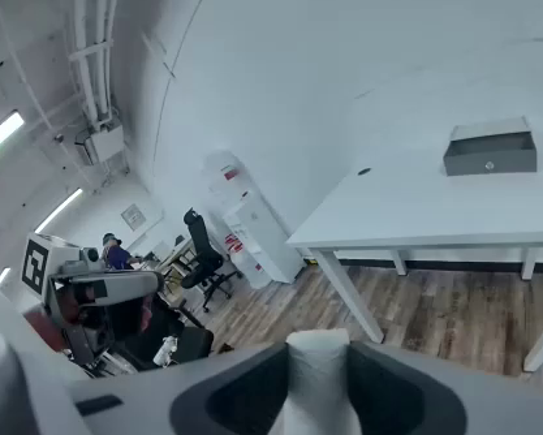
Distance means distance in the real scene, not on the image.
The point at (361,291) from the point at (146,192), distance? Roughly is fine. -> 4.1 m
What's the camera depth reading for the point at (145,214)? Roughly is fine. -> 3.7 m
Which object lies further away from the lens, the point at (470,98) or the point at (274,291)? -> The point at (274,291)
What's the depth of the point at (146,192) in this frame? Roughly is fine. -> 3.7 m
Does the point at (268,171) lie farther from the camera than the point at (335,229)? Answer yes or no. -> Yes
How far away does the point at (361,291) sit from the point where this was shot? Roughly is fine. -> 1.0 m
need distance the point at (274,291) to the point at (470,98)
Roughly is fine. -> 1.7 m
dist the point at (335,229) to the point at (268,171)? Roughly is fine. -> 0.9 m
